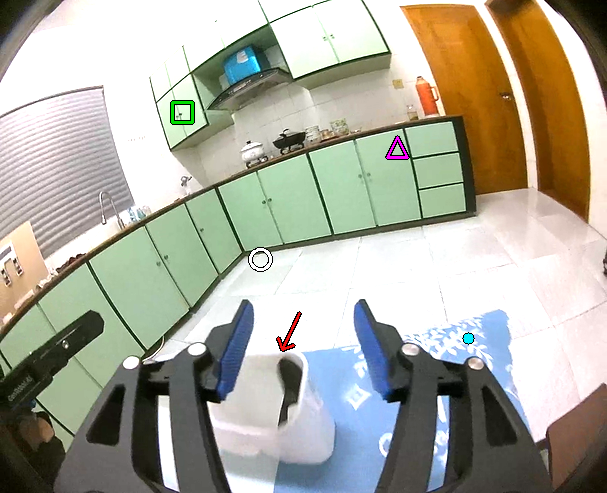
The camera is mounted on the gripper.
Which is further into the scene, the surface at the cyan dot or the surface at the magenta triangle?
surface at the magenta triangle
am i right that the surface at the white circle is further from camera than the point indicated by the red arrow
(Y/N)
Y
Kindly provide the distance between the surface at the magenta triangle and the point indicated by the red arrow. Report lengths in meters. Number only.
1.60
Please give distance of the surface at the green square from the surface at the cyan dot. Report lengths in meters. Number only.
2.61
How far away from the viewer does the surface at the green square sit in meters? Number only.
1.82
